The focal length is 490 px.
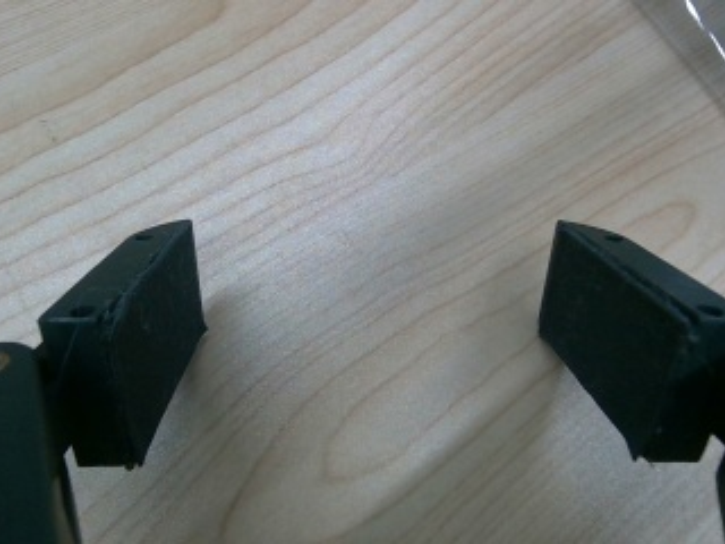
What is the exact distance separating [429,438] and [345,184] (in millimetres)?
60

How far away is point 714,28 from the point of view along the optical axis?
0.146 meters

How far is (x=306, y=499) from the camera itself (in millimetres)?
89

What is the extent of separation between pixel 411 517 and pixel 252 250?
0.063 m

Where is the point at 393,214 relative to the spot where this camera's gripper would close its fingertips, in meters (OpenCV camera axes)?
(0.006, -0.009, 0.007)

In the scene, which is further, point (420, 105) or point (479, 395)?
point (420, 105)

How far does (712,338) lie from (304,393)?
0.067 m

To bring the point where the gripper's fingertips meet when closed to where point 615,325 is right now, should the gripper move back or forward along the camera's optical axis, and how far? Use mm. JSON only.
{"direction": "back", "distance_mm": 31}

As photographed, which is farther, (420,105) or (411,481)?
(420,105)

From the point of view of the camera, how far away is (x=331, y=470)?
0.300ft

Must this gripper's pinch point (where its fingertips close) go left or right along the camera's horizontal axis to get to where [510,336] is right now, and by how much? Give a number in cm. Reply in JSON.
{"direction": "right", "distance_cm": 3.0}

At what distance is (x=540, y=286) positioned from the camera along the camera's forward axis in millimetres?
109

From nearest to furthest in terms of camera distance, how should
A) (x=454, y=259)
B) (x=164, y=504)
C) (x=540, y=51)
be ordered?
(x=164, y=504) < (x=454, y=259) < (x=540, y=51)

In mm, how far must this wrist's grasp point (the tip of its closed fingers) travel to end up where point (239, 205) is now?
32

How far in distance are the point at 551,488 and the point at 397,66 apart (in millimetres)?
107

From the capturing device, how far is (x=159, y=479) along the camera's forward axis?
0.089m

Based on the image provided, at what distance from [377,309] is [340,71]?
0.068 meters

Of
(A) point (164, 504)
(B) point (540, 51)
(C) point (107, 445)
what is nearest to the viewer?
(C) point (107, 445)

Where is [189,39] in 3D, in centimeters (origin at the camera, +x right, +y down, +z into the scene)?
(-4.8, -6.4, 13.4)

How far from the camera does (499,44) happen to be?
13.9cm

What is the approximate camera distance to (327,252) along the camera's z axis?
0.110 meters

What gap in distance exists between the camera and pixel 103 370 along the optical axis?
61 mm

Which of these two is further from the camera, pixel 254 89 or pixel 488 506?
pixel 254 89

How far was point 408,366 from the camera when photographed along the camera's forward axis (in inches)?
3.95

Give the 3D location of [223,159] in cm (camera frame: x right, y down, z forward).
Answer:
(-3.4, -2.7, 11.8)

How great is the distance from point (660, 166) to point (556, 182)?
2.8 centimetres

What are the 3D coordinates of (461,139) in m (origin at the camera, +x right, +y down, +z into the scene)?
(0.025, -0.033, 0.125)
